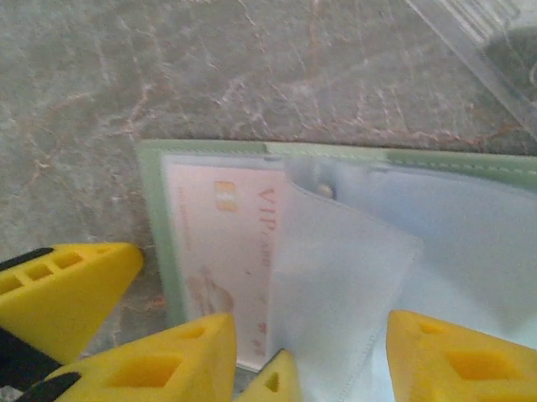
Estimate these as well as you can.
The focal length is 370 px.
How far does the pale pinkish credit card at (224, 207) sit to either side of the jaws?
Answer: left: 31 mm
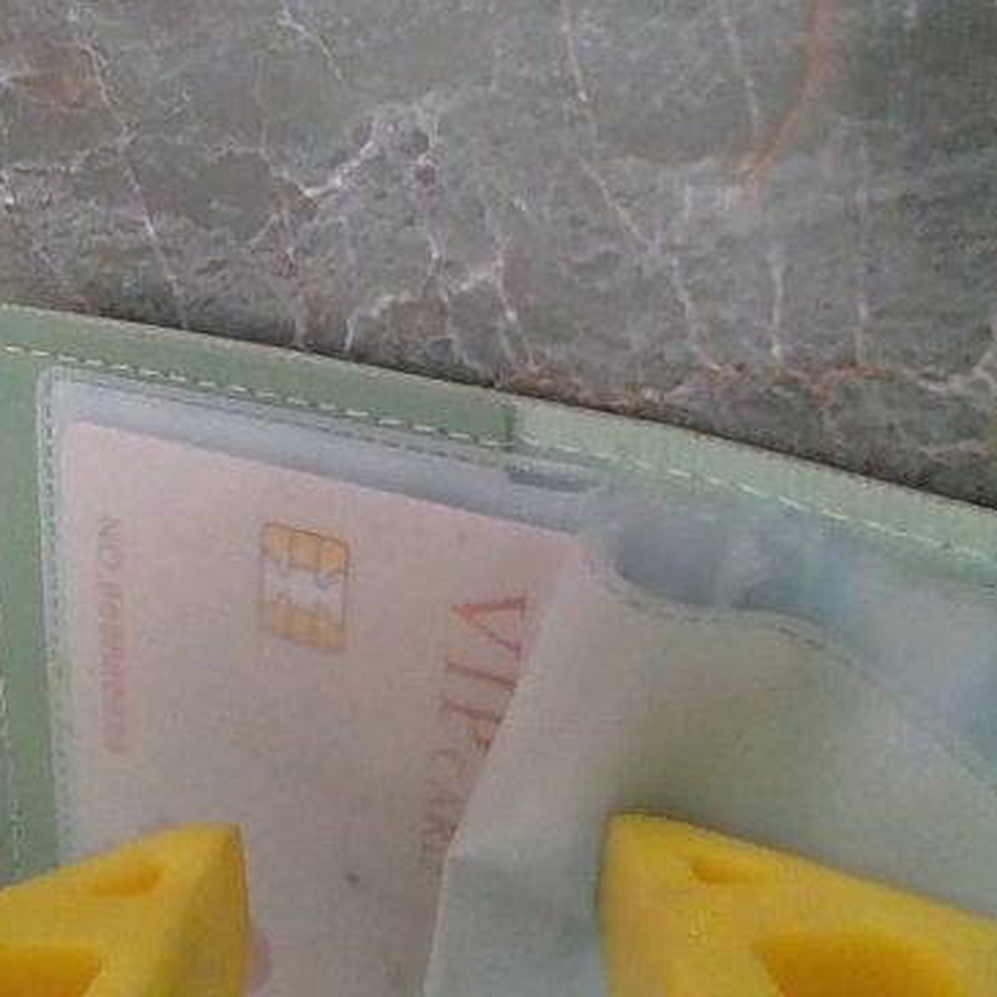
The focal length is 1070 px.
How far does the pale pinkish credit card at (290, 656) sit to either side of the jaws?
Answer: left: 12 mm
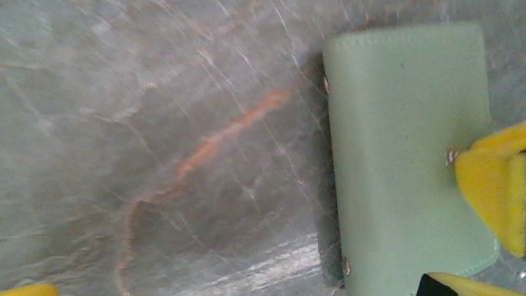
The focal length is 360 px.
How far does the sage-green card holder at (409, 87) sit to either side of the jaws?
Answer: right: 64 mm
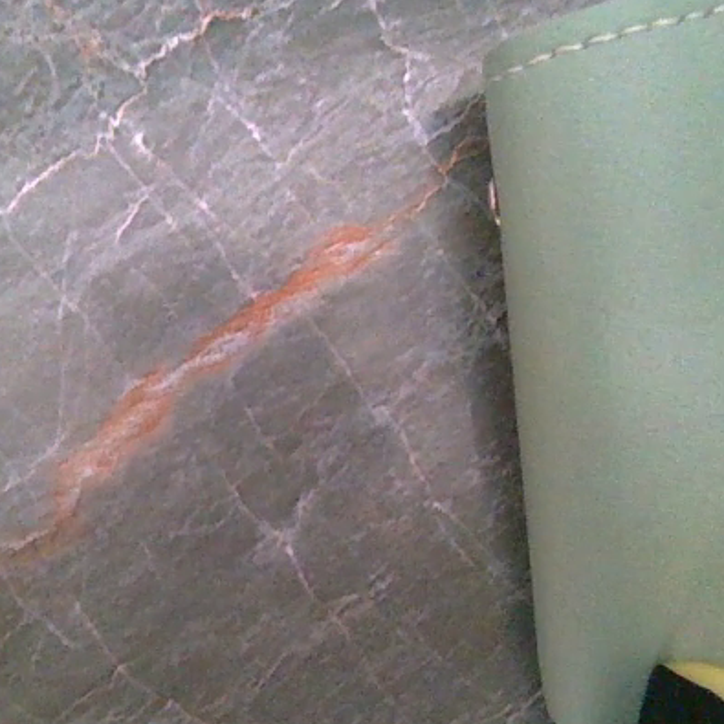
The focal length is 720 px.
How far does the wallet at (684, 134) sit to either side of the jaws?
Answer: right: 40 mm
